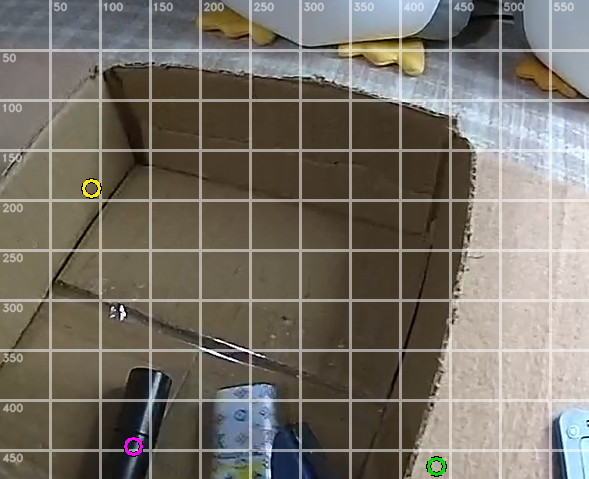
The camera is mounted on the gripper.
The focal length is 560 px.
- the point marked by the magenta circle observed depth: 18.0 cm
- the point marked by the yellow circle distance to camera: 25.2 cm
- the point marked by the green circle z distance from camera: 19.8 cm
